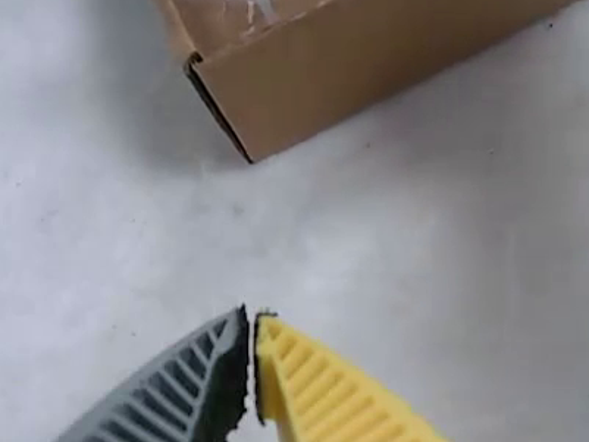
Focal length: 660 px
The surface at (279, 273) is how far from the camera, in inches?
It's about 7.4 inches away.
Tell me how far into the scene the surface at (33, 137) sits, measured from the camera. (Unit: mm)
About 238 millimetres from the camera.
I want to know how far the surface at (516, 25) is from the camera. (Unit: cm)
The camera is 19.6 centimetres from the surface at (516, 25).
